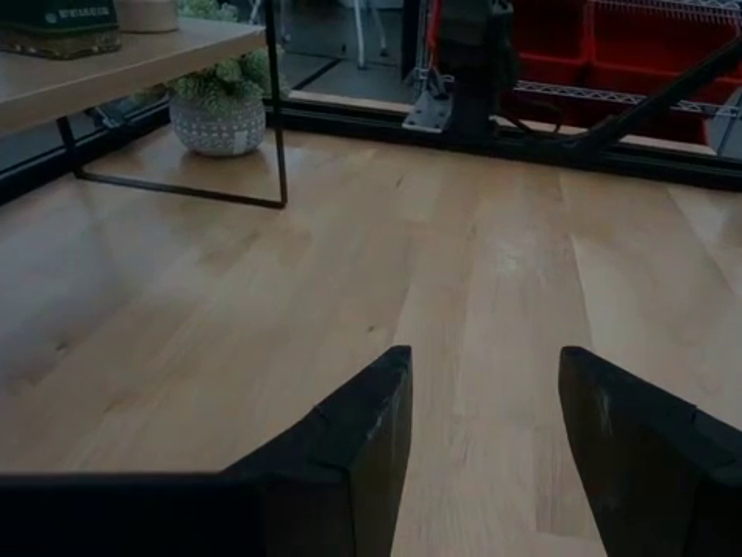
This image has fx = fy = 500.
Gripper frame: the green-lidded jar at pixel <62, 30>'s up/down offset from the tool axis? Answer in a sentence.
Aligning the fingers with the green-lidded jar at pixel <62, 30>, as seen in the wrist camera, takes a vertical move of 8.7cm up.

Project the fingertip-to-green-lidded jar at pixel <62, 30> vector onto the approach axis: how long is it? Answer in a sentence.
Depth-wise, along the approach, the green-lidded jar at pixel <62, 30> lies in front of the fingers by 15.4cm.

sideways move needed to align with the green-lidded jar at pixel <62, 30>? Answer in a sentence.
The side offset from the fingertips to the green-lidded jar at pixel <62, 30> works out to 18.3cm to the left.

